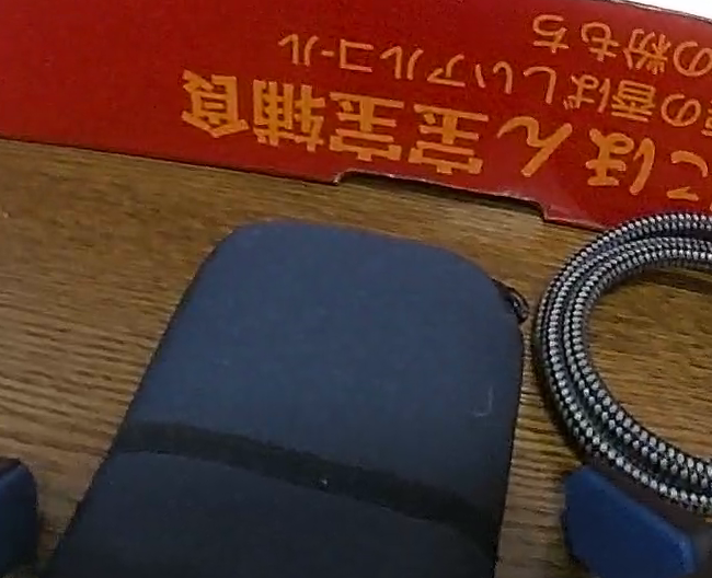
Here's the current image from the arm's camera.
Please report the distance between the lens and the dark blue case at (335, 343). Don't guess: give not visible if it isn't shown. 15.1 centimeters
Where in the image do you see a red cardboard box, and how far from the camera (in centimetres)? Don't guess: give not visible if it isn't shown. (412, 102), 20.7 centimeters
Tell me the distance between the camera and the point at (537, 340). 19.0 centimeters
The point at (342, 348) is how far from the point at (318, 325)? 0.7 centimeters
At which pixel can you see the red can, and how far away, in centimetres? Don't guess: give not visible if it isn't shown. not visible
